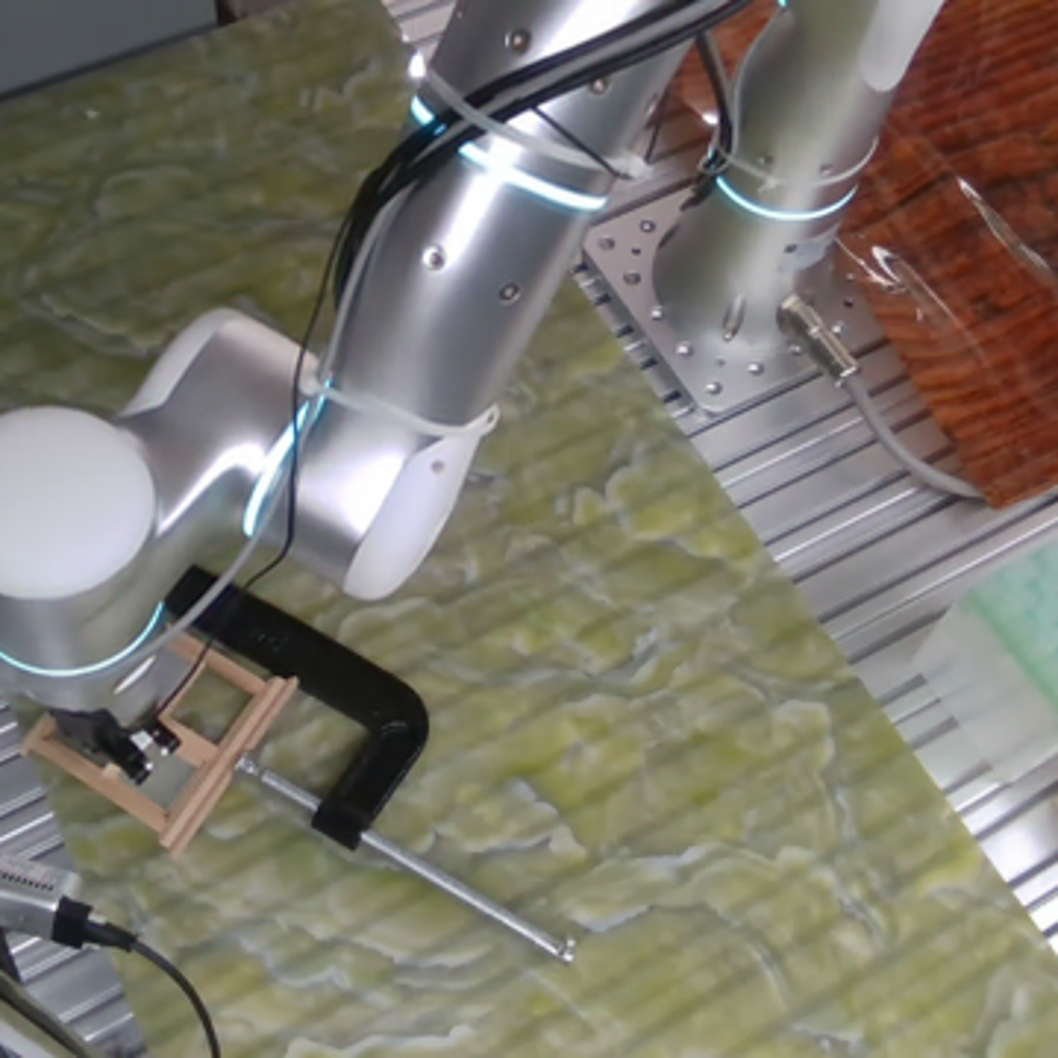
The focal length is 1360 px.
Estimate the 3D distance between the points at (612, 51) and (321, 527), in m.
0.260
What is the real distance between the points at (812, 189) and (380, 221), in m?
0.548
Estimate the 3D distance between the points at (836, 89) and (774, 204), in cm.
12.2
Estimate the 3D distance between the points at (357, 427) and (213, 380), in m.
0.076
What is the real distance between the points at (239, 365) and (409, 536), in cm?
12.0
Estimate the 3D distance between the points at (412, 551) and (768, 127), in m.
0.529
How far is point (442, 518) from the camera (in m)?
0.683
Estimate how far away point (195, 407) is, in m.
0.654
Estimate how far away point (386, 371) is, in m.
0.638
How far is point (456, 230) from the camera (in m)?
0.600
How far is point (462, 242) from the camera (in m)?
0.601
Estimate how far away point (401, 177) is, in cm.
61.1
